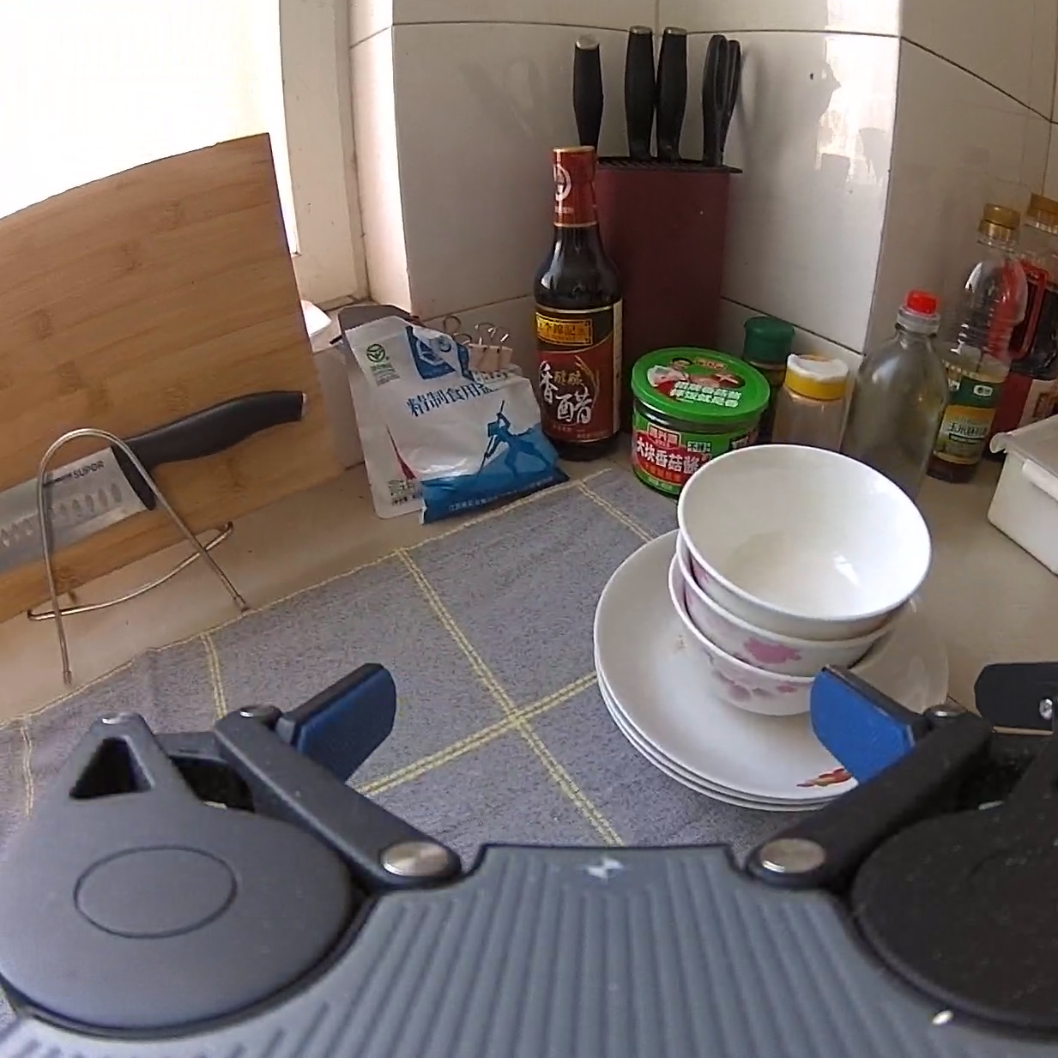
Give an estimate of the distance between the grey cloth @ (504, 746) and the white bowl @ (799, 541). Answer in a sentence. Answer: It comes to 178 mm.
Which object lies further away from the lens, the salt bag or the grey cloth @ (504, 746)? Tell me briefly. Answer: Farther: the salt bag
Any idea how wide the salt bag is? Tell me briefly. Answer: Roughly 110 mm.
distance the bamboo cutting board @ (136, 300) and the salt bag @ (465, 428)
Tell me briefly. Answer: Straight line: 251 mm.
